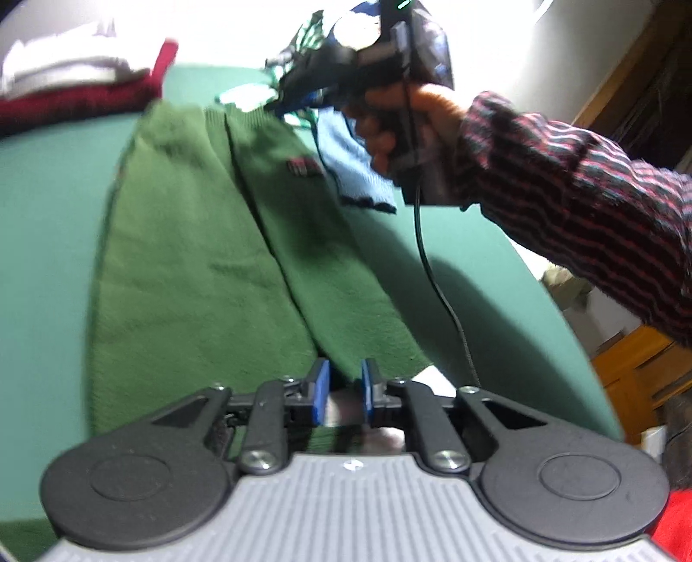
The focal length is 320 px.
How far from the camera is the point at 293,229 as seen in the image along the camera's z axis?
0.227m

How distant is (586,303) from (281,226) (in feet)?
8.992

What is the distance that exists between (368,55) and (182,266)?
0.637 ft

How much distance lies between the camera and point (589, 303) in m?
2.131

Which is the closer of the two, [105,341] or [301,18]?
[105,341]

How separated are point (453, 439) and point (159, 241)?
190mm

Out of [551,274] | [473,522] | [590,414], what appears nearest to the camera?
[473,522]

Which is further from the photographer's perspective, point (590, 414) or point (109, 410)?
point (590, 414)

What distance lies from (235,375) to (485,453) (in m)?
0.123

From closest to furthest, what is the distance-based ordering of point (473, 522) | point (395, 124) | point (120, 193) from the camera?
point (473, 522), point (120, 193), point (395, 124)

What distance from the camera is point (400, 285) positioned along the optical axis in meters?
0.281

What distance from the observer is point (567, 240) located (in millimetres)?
206

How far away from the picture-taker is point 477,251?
1.225ft

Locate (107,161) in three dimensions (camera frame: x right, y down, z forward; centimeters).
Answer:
(-25.0, -12.6, 23.2)

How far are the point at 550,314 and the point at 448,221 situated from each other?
0.179 metres

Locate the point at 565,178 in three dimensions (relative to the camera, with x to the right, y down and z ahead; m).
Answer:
(0.147, -0.078, 0.185)

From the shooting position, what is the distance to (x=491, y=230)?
1.411 feet

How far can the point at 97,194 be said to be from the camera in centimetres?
20.7

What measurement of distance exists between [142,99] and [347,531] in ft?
1.480

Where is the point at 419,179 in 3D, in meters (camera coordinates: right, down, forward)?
(0.048, -0.084, 0.237)

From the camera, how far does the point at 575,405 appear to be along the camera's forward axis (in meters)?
0.278

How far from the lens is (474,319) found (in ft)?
0.961

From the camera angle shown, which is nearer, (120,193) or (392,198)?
(120,193)
